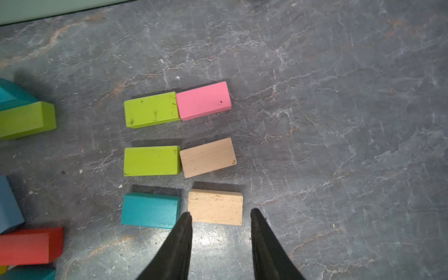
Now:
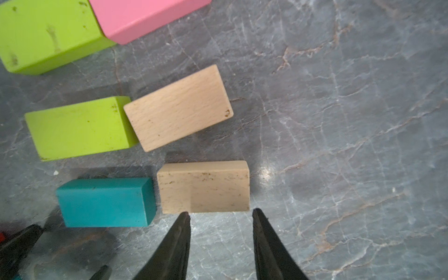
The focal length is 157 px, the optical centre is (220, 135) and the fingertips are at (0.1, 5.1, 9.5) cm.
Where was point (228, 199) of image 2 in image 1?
[229, 214]
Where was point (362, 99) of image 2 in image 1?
[307, 164]
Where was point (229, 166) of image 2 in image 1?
[232, 193]
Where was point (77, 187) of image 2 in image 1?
[138, 195]
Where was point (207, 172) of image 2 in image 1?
[219, 195]
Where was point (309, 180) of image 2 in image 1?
[280, 212]
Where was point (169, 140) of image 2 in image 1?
[200, 172]
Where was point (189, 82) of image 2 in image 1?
[216, 144]
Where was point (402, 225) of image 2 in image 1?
[344, 255]
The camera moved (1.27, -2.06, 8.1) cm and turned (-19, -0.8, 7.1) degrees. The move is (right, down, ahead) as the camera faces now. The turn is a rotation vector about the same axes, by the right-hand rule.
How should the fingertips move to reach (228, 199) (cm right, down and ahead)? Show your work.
Same point in image 1: (229, 214)
Lens distortion: small
With the camera's turn undone = (229, 214) rotated by (19, 0.8, -7.1) degrees = (236, 155)
Disparity in y = 155 - 199 = -44 px
Pixels from centre = 155 - 135 = 20 px
Depth = (focal length * move down - pixels from centre * move ahead) / disparity = (157 * (-2.06) - 20 * 8.1) / (-44) = (-323.42 - 162) / (-44) = -485.42 / (-44) = 11.0 cm
Right of the camera: about 0.6 cm
Down from the camera: about 4.2 cm
From the fingertips = (right, down, depth) - fingertips = (0.6, 4.2, 11.0) - (0.1, 5.1, 9.5) = (0.5, -0.9, 1.5) cm
Between the fingers? no
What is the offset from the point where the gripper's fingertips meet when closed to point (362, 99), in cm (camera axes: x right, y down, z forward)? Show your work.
Same point in image 1: (307, 164)
Lens distortion: small
With the camera's turn undone = (307, 164) rotated by (19, 0.8, -7.1) degrees = (310, 100)
Disparity in x = 310 - 362 = -52 px
Pixels from centre = 310 - 220 = 90 px
Depth = (focal length * move right - pixels from centre * move ahead) / disparity = (157 * 1.27 - 90 * 8.1) / (-52) = (199.39 - 729) / (-52) = -529.61 / (-52) = 10.2 cm
Right of the camera: about 9.3 cm
Down from the camera: about -2.2 cm
From the fingertips = (right, down, depth) - fingertips = (9.3, -2.2, 10.2) - (0.1, 5.1, 9.5) = (9.2, -7.3, 0.7) cm
Between the fingers? no
